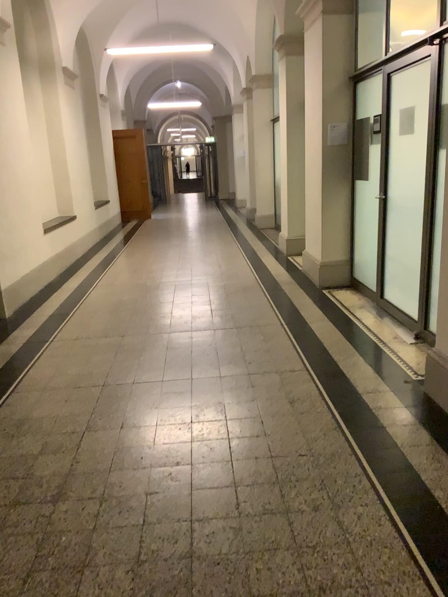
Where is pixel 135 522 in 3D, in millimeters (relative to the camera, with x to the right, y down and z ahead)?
(-374, 943, 2080)

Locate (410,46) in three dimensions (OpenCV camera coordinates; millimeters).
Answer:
(1379, -1858, 3697)

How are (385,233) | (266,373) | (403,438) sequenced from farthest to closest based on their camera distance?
(385,233), (266,373), (403,438)

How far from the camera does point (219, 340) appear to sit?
4.13 meters

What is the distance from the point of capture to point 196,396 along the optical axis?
3172 millimetres

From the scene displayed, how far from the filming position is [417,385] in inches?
124

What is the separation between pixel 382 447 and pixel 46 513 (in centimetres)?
162

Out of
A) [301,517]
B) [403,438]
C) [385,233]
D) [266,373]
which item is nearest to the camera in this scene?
[301,517]

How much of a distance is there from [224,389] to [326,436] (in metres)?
0.83

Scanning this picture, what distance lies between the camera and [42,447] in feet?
8.74

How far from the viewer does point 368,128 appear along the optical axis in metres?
4.65

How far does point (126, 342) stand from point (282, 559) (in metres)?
2.63

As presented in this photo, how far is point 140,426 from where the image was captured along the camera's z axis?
9.29ft

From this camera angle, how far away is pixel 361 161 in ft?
16.3

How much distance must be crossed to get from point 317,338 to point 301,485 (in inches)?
76.3

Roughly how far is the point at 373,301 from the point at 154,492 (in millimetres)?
3287

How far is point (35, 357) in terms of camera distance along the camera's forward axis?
156 inches

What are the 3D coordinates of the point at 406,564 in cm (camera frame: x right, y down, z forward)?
(65, 96, 179)

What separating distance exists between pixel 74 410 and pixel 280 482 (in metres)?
1.41

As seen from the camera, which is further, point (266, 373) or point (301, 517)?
point (266, 373)

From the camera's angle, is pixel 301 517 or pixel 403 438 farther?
pixel 403 438

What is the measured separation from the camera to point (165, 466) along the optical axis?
2.45 metres
